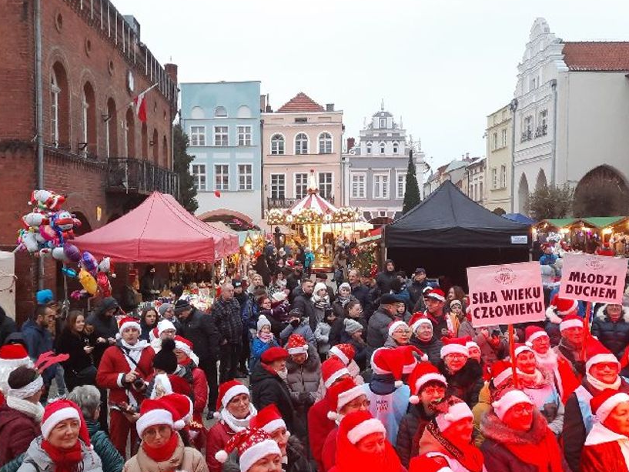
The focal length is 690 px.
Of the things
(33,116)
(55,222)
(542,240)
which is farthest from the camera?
(542,240)

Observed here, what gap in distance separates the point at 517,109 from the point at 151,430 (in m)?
46.5

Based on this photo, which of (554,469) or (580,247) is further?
(580,247)

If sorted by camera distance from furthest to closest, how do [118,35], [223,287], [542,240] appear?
[542,240] → [118,35] → [223,287]

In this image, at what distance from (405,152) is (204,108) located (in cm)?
3252

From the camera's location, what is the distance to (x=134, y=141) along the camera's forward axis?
81.1 feet

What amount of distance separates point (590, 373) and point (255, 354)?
4.86 metres

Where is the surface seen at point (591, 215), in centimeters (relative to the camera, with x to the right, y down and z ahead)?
(1372, -103, 3416)

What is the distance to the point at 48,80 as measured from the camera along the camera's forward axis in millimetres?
15370

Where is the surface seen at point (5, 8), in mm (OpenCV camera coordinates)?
(-6501, -4781, 14417)

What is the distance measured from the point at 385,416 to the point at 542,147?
40032 mm

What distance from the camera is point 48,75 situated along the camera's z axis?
1539cm

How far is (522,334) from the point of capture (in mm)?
8819

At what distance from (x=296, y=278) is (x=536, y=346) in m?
11.5

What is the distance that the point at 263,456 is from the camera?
342cm

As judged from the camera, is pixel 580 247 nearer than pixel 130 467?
No

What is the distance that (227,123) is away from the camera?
170 ft

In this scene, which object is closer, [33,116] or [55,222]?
[55,222]

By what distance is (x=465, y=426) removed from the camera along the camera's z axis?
4113 millimetres

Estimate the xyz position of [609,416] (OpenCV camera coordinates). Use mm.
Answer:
(1757, 1074, 4101)

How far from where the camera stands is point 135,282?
16932 mm

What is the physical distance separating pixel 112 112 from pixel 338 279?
29.1ft

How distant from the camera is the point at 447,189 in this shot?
16337 millimetres
